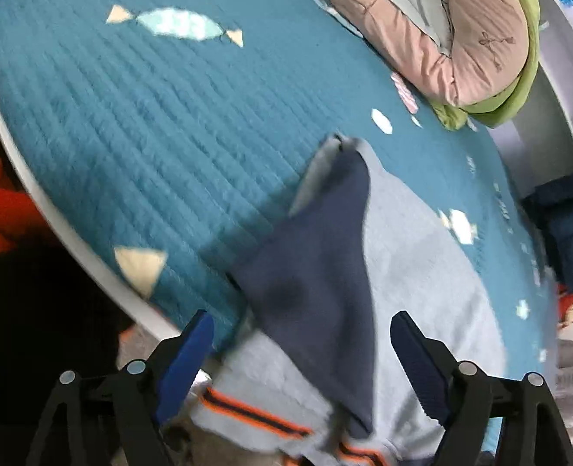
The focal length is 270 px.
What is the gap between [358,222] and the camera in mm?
193

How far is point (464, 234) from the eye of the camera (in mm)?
388

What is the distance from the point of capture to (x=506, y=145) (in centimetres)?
83.1

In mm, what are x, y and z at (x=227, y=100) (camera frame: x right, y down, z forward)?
(-53, -117, 210)

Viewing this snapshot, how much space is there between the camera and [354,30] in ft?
1.325

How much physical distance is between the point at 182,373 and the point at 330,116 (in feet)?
0.929

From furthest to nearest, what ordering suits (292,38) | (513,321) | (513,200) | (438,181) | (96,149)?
(513,200) → (513,321) → (438,181) → (292,38) → (96,149)

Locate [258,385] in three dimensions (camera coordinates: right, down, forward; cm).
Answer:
(-1.9, 9.9, 15.2)

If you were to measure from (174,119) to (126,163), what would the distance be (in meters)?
0.053

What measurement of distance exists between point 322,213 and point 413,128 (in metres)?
0.326

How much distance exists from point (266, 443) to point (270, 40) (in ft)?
1.385

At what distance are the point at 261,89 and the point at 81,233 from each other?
0.204 m

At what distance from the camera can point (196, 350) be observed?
3.61 inches

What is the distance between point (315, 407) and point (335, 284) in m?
0.091

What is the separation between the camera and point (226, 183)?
7.46 inches

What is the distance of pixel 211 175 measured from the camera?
0.184 meters

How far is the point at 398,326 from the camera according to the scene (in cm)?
10.0

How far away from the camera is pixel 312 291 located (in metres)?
0.173

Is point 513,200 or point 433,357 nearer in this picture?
point 433,357

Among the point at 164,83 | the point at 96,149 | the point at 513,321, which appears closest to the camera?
the point at 96,149

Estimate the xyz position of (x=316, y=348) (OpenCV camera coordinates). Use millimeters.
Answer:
(19, 76, 163)

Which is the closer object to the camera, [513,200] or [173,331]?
[173,331]
